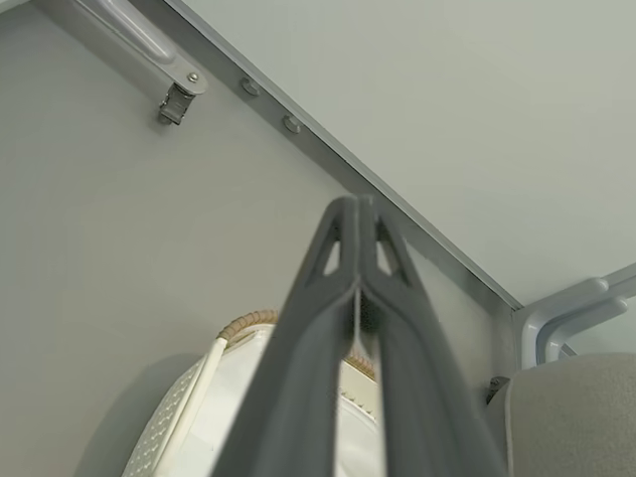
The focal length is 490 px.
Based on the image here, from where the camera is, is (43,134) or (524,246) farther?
(524,246)

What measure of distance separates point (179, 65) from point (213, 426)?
1.599ft

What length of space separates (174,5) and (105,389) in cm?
57.5

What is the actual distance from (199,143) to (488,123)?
1.478ft

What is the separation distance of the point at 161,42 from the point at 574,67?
58.2cm

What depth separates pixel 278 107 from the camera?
0.910 meters

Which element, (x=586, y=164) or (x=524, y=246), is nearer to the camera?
(x=586, y=164)

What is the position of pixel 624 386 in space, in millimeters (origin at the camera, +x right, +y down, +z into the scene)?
(399, 194, 614)

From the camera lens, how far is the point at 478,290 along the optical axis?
1044mm

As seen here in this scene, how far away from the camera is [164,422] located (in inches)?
16.52

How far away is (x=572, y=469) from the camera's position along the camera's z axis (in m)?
0.590

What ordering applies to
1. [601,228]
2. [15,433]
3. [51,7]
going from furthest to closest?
[601,228]
[51,7]
[15,433]

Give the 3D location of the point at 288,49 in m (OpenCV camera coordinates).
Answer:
(-0.044, -0.294, 0.755)

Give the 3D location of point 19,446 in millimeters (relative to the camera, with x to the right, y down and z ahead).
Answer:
(-264, 184, 444)

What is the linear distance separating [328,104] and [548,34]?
34.2 cm

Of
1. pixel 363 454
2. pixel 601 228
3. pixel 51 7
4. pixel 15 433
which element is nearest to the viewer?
pixel 15 433

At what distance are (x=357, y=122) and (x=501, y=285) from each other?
439mm

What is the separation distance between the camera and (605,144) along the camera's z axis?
720 millimetres

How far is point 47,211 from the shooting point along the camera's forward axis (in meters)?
0.564

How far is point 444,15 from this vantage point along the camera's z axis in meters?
0.664

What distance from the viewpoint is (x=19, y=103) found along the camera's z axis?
60.4 centimetres

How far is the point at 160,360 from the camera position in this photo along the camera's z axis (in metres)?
0.563

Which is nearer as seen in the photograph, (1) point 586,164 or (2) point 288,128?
(1) point 586,164
